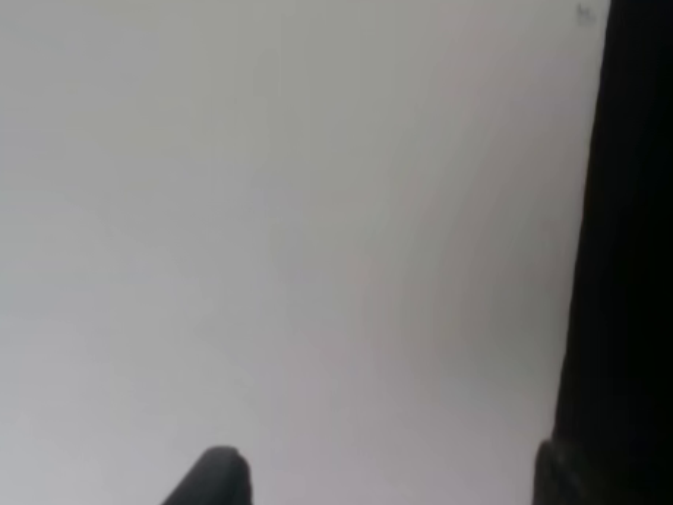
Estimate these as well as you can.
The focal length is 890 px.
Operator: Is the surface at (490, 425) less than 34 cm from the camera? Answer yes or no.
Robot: Yes.
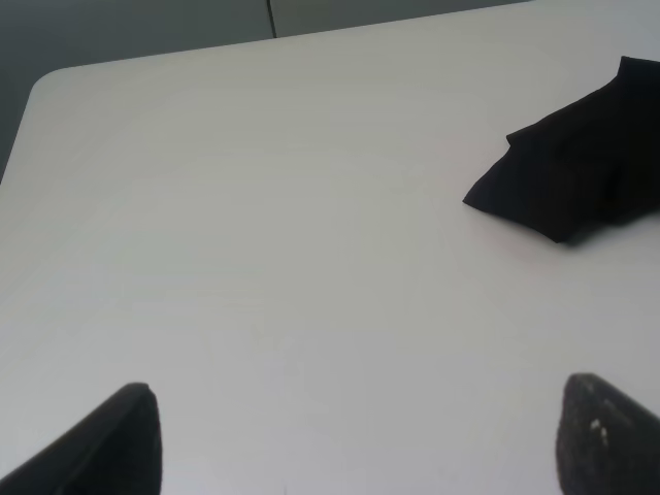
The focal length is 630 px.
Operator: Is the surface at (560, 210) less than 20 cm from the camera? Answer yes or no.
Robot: No.
